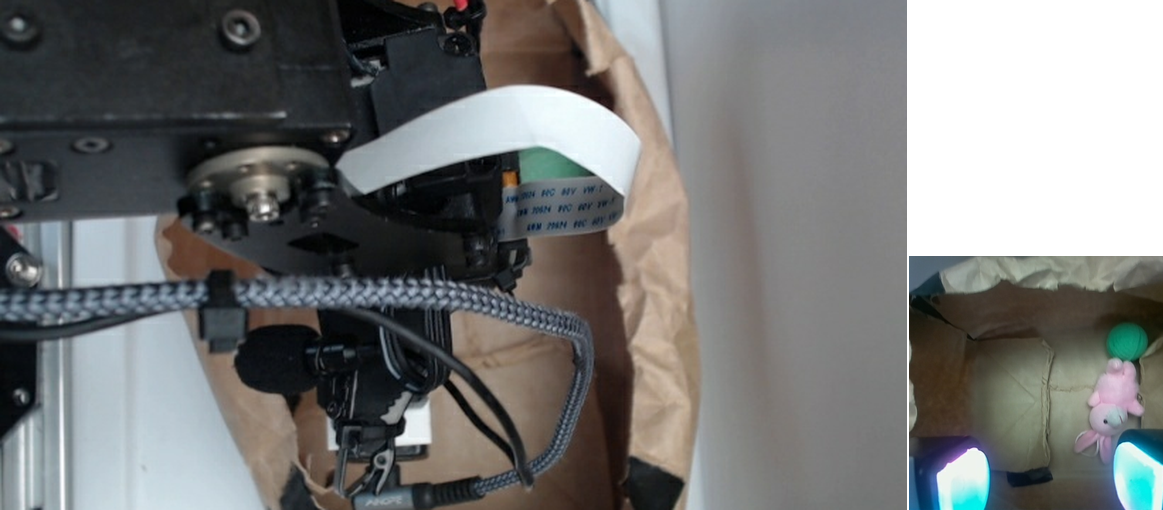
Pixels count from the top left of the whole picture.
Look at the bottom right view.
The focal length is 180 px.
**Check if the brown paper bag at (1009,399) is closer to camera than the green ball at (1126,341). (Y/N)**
N

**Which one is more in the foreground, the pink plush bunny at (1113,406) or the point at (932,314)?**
point at (932,314)

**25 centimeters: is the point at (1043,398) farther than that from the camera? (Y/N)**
N

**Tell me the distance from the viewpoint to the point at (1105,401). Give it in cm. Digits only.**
16.7

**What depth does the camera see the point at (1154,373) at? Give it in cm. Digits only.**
18.0

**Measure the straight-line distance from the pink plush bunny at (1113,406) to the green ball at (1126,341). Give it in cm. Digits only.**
6.4

